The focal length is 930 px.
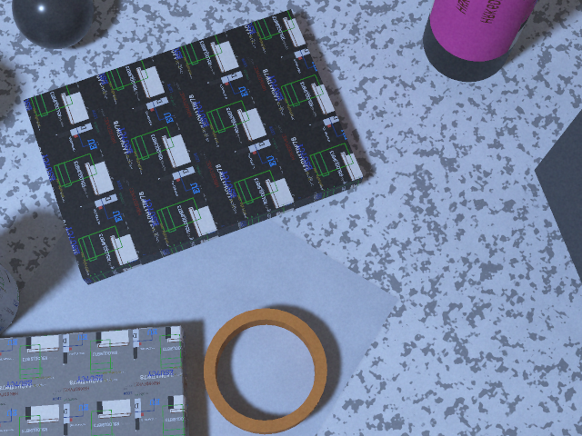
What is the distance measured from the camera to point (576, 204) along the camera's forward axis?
2.338 ft

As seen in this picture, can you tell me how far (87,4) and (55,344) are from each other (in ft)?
0.92

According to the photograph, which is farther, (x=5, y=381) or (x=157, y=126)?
(x=157, y=126)

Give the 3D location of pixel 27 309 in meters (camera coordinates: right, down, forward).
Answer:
(-0.209, 0.072, 0.738)

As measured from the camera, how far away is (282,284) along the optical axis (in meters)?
0.75

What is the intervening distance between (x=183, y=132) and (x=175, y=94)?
0.04 meters

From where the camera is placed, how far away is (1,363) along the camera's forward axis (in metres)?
0.69

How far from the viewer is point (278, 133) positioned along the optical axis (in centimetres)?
76.0

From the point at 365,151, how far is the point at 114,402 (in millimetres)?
288

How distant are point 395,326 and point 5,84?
386mm

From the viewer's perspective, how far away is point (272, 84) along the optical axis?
2.533 feet

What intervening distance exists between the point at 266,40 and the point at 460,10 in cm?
16.9

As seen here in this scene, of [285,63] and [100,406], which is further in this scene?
[285,63]

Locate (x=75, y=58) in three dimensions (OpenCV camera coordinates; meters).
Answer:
(-0.185, -0.137, 0.802)

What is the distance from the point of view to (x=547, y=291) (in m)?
0.75

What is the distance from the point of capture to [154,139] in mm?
757

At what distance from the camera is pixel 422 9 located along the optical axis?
81.9 centimetres

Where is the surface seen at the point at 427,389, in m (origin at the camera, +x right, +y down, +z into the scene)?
(0.106, 0.133, 0.725)

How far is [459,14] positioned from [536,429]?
323mm

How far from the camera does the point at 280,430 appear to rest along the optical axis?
2.263 ft

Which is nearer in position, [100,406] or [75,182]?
[100,406]
